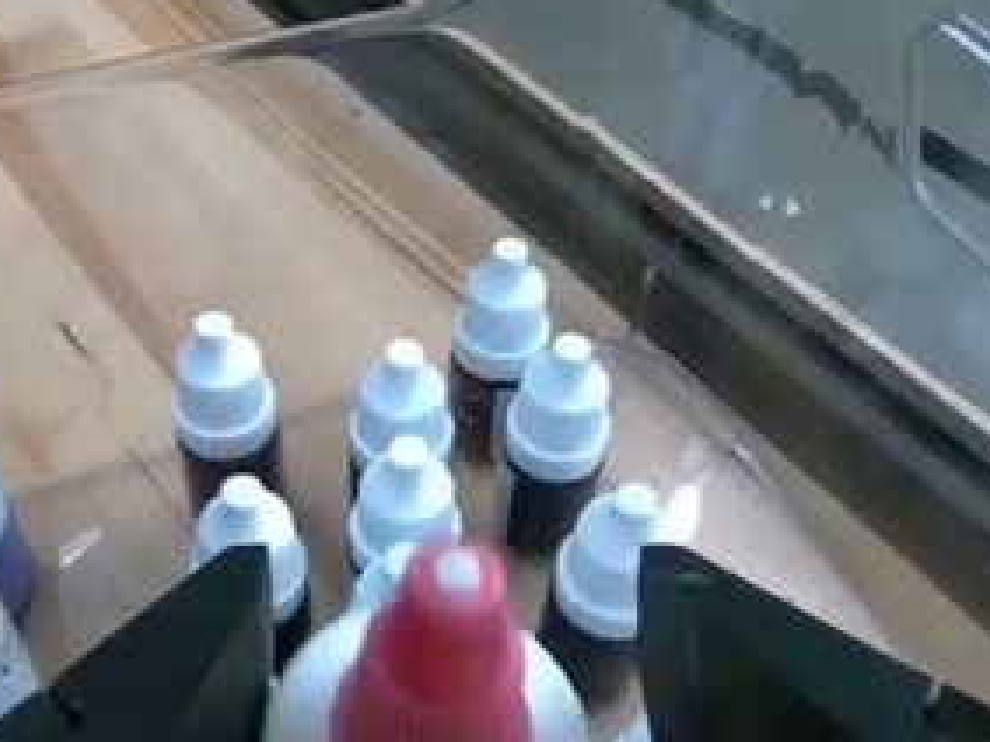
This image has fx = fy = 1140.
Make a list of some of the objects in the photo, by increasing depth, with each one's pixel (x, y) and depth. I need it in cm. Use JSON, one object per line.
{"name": "small white-capped dropper bottle", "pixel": [407, 495], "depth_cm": 17.1}
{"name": "small white-capped dropper bottle", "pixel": [404, 393], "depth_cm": 18.7}
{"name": "small white-capped dropper bottle", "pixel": [557, 435], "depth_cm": 18.9}
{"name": "purple ink bottle", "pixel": [225, 411], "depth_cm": 19.1}
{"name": "purple ink bottle", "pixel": [505, 323], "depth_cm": 20.1}

